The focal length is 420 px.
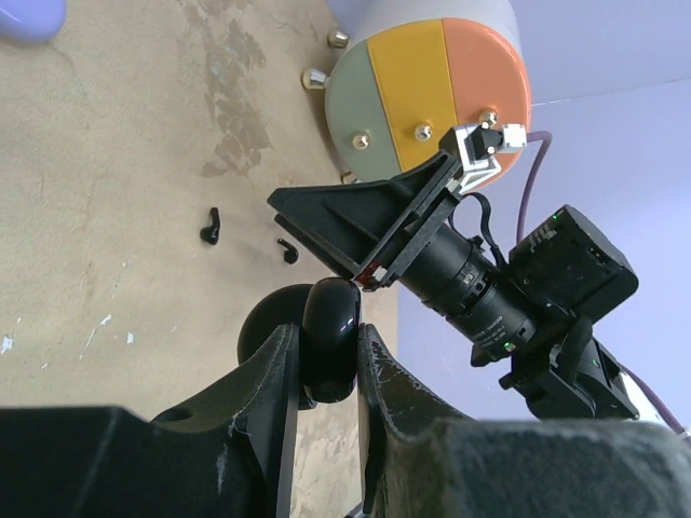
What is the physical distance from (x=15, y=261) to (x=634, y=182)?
0.884m

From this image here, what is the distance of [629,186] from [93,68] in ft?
2.732

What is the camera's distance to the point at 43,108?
226 millimetres

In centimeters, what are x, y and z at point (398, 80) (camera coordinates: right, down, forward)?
(5.3, -20.1, 46.1)

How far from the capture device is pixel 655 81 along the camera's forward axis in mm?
777

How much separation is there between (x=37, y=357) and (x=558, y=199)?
2.702ft

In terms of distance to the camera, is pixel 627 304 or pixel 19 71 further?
pixel 627 304

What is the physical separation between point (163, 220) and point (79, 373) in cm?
11.5

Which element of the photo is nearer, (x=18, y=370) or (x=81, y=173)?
(x=18, y=370)

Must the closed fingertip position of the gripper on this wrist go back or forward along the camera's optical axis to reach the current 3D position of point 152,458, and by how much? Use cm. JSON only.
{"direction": "back", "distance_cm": 10.7}

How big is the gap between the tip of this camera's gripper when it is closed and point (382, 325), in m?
0.627

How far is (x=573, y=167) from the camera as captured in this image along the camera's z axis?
797 millimetres

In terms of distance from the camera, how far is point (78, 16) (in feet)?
0.811

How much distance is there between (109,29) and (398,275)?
24.5 centimetres

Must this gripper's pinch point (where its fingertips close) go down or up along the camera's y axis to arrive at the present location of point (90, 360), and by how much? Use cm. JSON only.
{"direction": "down", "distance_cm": 3.3}

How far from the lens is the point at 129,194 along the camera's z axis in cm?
27.5

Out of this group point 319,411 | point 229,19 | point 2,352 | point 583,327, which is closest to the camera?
point 2,352

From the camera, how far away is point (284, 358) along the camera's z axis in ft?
0.357

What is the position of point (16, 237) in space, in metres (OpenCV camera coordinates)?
(-0.170, -0.013, 0.212)

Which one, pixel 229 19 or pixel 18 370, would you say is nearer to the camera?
pixel 18 370

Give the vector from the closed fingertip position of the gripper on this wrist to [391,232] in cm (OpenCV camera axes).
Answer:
(3.4, -4.4, 11.9)

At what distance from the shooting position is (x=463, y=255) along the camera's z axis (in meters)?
0.299

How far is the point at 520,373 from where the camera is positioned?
1.014 ft

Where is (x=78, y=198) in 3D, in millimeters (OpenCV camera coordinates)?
(-159, -38, 243)

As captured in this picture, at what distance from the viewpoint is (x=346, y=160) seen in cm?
55.8

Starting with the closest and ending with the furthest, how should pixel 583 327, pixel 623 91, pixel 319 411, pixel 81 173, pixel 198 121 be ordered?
pixel 81 173 < pixel 583 327 < pixel 198 121 < pixel 319 411 < pixel 623 91

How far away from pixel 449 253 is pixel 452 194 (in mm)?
41
